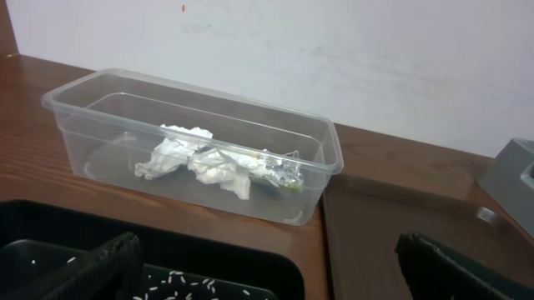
gripper has to go right for the black tray at <48, 233>?
no

What distance along the pointing axis separates the jaws from the black tray at <48, 233> (centimetres)? Roughly is fine. Spell it out.
eleven centimetres

